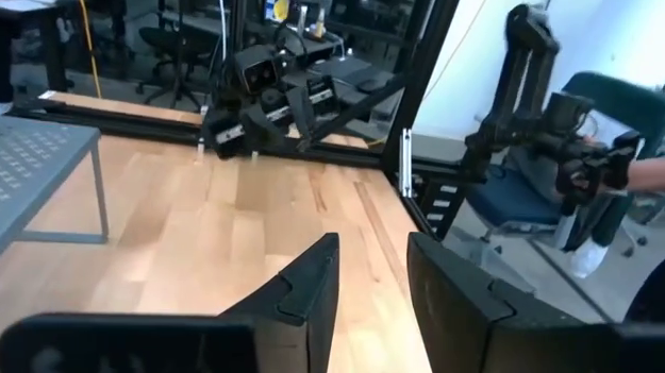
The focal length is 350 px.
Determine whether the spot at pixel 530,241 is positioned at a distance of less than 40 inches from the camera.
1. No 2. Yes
1
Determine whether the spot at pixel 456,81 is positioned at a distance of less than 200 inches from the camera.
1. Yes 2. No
1
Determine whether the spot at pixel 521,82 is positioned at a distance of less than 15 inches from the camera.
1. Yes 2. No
2
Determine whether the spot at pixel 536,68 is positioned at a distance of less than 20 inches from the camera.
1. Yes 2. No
2
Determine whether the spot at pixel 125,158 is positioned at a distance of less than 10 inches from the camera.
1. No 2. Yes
1
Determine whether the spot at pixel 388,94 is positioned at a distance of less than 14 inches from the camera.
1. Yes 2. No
2
